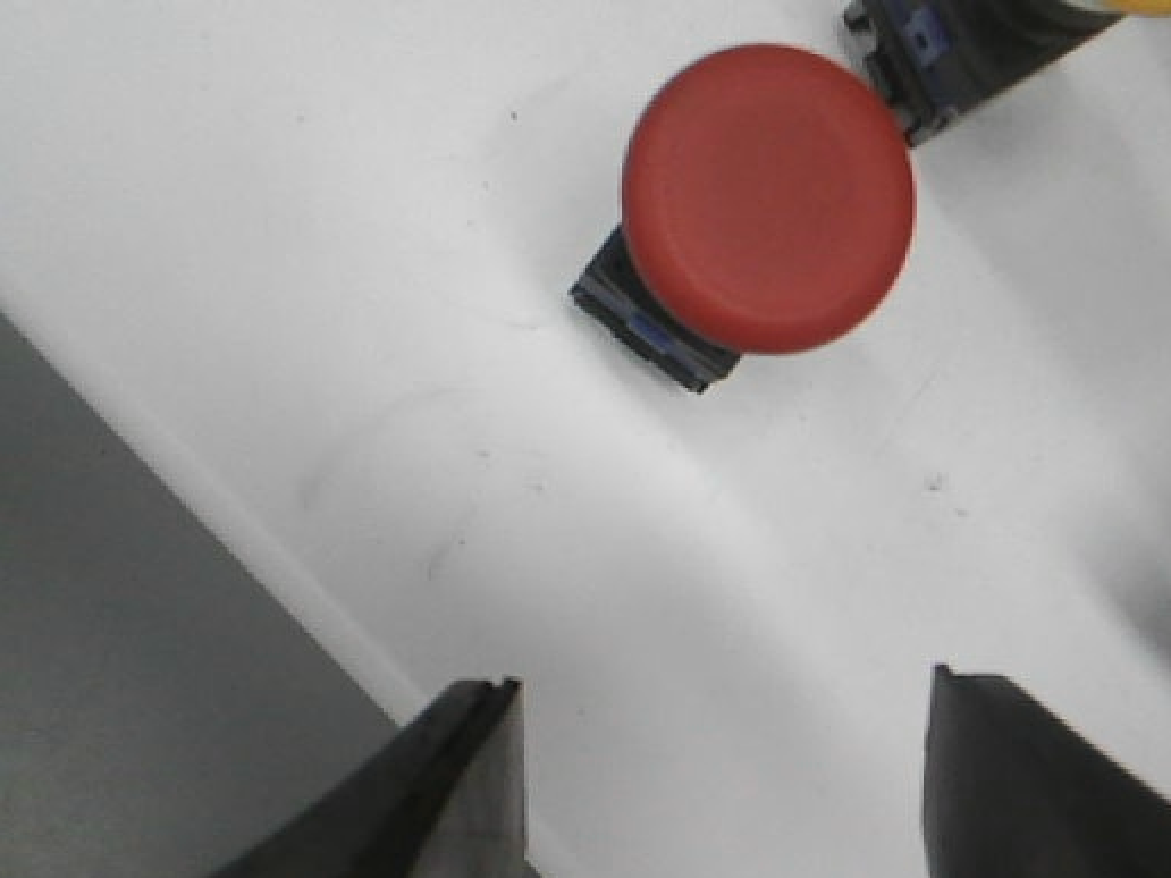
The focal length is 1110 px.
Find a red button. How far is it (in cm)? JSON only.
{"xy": [770, 175], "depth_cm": 14.0}
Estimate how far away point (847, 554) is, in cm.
22.2
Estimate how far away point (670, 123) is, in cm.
13.8
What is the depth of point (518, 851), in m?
0.118
